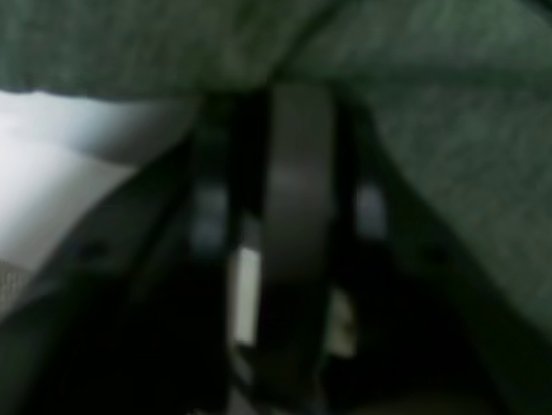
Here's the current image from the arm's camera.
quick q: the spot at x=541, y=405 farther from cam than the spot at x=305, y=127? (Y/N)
N.
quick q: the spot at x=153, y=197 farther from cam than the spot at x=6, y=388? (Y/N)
Y.
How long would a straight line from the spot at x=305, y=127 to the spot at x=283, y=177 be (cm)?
Around 0.8 cm, point to point.
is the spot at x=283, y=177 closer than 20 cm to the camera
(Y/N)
Y.
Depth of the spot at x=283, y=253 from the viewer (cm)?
9.6 cm.
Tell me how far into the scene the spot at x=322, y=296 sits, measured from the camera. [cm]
Looks like 9.8 cm.
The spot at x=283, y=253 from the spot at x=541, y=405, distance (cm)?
About 3.8 cm.
